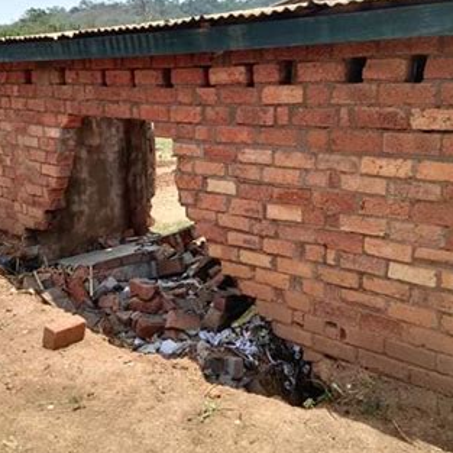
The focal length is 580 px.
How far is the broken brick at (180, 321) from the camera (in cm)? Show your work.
Edge pixels: (165, 318), (200, 323)
True size ≈ 25.9 cm
Size in pixels = √((200 − 165)² + (323 − 318)²) = 35 px
Depth = focal length × true size ÷ size in pixels = 580 × 25.9 ÷ 35 = 429.2 cm
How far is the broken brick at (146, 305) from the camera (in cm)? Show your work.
Edge pixels: (128, 305), (163, 305)
True size ≈ 27.4 cm
Size in pixels = 163 − 128 = 35 px
Depth = focal length × true size ÷ size in pixels = 580 × 27.4 ÷ 35 = 454.1 cm
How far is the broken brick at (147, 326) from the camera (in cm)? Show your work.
Edge pixels: (132, 326), (164, 326)
True size ≈ 23.7 cm
Size in pixels = 164 − 132 = 32 px
Depth = focal length × true size ÷ size in pixels = 580 × 23.7 ÷ 32 = 429.6 cm
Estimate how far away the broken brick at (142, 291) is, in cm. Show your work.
Edge pixels: (129, 289), (158, 289)
True size ≈ 22.9 cm
Size in pixels = 158 − 129 = 29 px
Depth = focal length × true size ÷ size in pixels = 580 × 22.9 ÷ 29 = 458.0 cm
